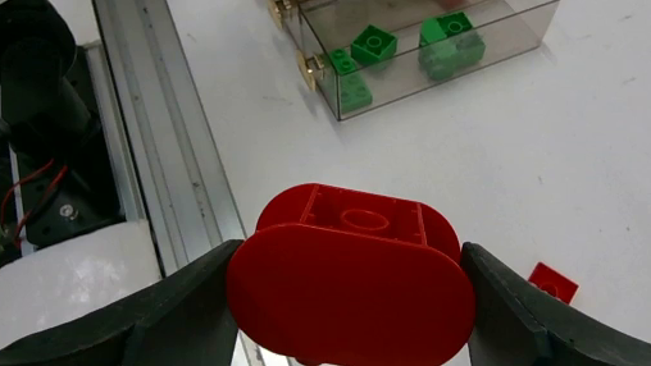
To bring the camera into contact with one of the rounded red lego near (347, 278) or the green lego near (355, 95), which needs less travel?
The rounded red lego
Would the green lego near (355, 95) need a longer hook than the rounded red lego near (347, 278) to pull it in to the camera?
Yes
